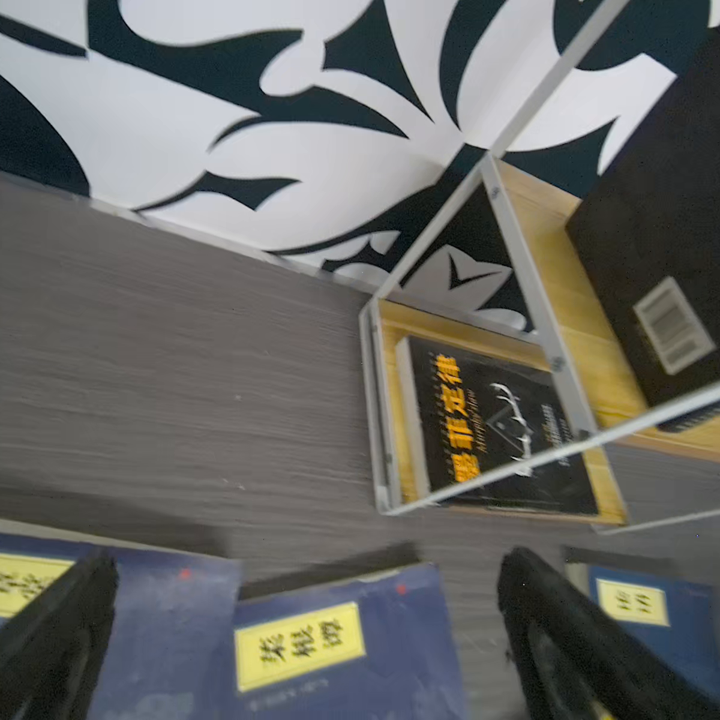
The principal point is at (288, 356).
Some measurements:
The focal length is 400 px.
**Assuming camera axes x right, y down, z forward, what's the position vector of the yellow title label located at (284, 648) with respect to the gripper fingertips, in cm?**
[-1.3, 14.1, 17.7]

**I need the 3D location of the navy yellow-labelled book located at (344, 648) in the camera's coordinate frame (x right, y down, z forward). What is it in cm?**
[2.8, 20.2, 28.5]

